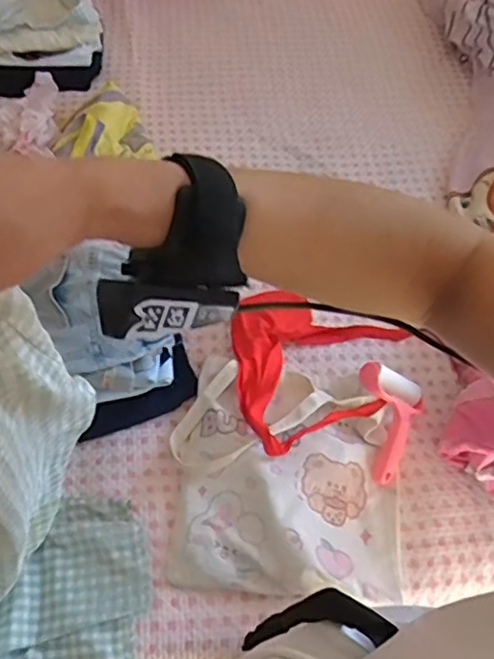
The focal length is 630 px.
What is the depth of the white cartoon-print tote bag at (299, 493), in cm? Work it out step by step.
Opposite edges: (285, 371), (285, 597)
True size ≈ 33.0 cm
Size in pixels = 597 − 371 = 226 px
Depth = focal length × true size / size in pixels = 630 × 33.0 / 226 = 92.0 cm
